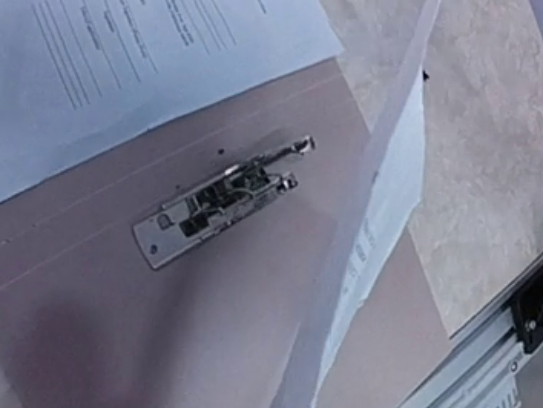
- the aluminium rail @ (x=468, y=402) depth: 0.46 metres
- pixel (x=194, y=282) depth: 0.33 metres
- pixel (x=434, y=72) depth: 0.47 metres
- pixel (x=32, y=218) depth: 0.28 metres
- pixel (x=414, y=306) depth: 0.43 metres
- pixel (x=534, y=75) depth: 0.58 metres
